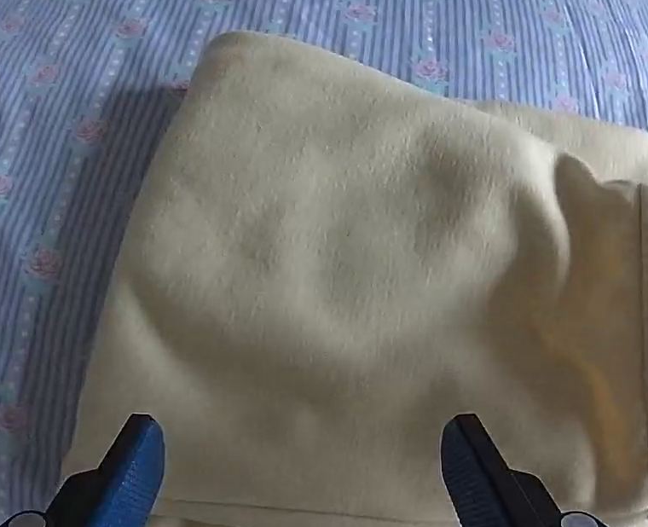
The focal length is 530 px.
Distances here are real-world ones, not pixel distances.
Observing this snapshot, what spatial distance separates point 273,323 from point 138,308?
59mm

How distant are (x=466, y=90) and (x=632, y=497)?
26.1cm

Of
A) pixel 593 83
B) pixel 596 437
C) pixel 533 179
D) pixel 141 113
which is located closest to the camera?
pixel 596 437

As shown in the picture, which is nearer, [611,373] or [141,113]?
[611,373]

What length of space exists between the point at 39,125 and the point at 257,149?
158 millimetres

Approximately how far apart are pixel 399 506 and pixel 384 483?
0.012 m

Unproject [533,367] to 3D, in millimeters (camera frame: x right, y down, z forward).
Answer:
(91, 44, 212)

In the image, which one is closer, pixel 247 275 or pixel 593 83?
pixel 247 275

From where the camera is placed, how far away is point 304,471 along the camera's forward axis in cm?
19.4

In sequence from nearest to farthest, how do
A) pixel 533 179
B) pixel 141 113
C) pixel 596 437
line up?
pixel 596 437
pixel 533 179
pixel 141 113

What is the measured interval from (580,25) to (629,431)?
0.336 m

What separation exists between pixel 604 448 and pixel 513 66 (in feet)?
0.865

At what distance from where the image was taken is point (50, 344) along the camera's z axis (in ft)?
0.795

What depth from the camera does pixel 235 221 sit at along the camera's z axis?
229mm

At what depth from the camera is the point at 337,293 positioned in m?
0.221

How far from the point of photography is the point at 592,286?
212 millimetres

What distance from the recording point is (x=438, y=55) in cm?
33.5

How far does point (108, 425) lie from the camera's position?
0.641 feet

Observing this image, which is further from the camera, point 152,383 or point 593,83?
point 593,83

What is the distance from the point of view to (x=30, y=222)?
263 millimetres

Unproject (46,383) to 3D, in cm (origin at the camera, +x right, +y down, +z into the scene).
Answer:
(-14.1, 6.0, 23.5)

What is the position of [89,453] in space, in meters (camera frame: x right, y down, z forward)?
(-0.098, 0.079, 0.194)

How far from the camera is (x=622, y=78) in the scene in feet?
1.169
